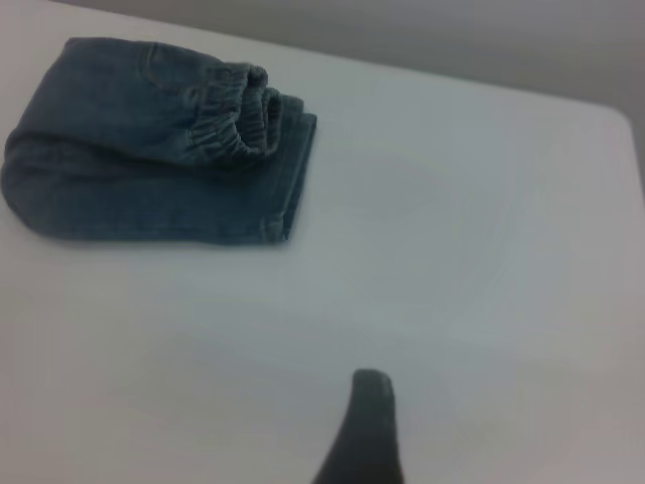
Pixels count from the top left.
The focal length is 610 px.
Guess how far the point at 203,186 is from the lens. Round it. Its depth is about 59 centimeters.
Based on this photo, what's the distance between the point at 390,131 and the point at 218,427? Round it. My estimate is 38 centimeters.
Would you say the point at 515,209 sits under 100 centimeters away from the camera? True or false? True.
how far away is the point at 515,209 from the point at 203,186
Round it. approx 32 centimeters
